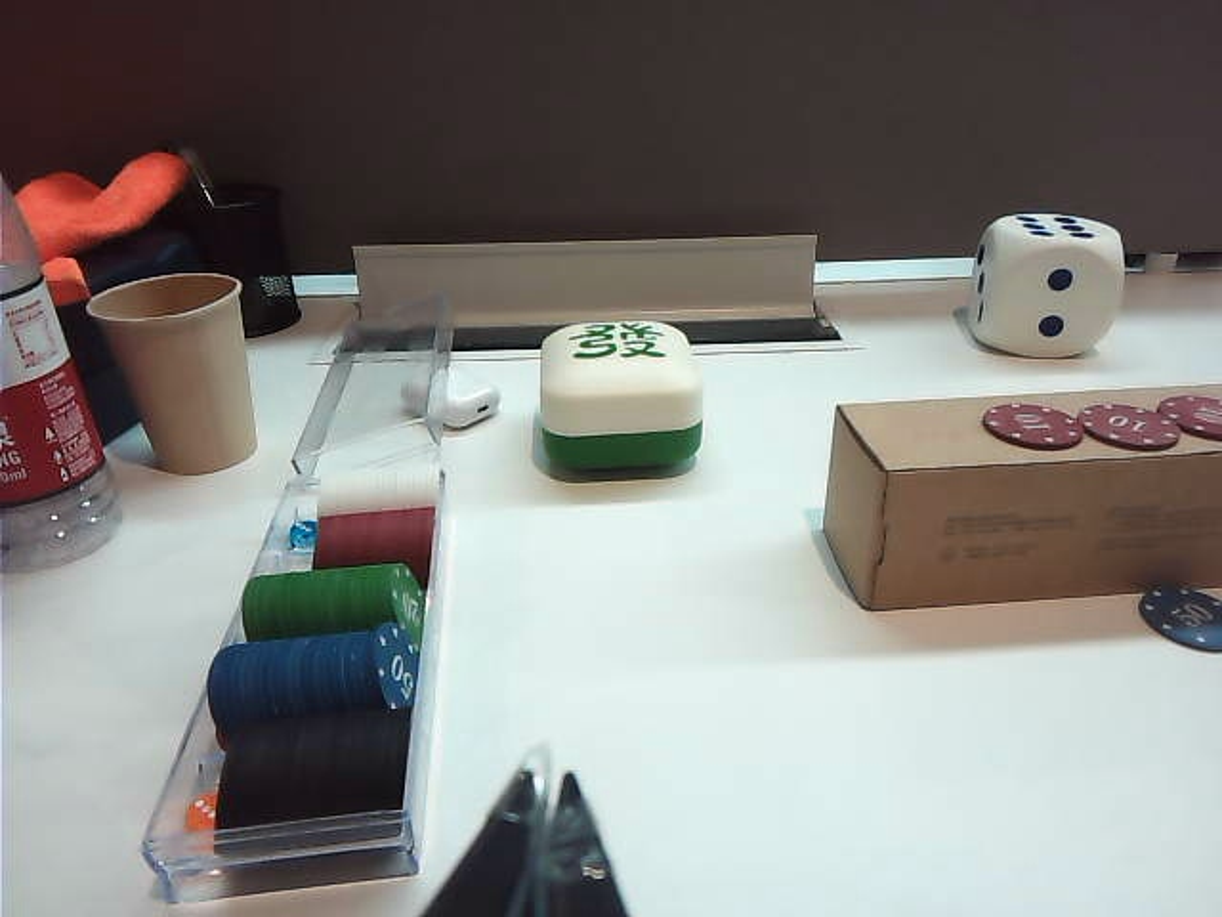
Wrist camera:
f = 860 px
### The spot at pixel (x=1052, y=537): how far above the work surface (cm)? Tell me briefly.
Its height is 3.2 centimetres.

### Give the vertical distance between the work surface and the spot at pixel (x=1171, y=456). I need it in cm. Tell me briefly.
It's 6.6 centimetres up.

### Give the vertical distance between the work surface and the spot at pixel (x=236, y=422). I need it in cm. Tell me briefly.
It's 2.4 centimetres up.

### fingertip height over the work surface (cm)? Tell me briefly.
The drop is 15.8 centimetres.

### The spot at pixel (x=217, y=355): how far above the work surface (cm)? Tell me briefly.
It's 6.7 centimetres up.

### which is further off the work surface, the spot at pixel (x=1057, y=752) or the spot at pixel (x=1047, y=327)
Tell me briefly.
The spot at pixel (x=1047, y=327) is higher.

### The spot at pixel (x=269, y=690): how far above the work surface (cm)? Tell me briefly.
It's 3.7 centimetres up.

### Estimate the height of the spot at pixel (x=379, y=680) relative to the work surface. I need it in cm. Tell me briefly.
Its height is 3.6 centimetres.

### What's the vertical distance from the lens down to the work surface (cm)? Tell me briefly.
It's 23.7 centimetres up.

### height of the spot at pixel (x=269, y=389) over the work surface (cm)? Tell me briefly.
It's 0.0 centimetres up.

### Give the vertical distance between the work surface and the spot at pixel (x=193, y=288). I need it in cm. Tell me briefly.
Its height is 9.1 centimetres.

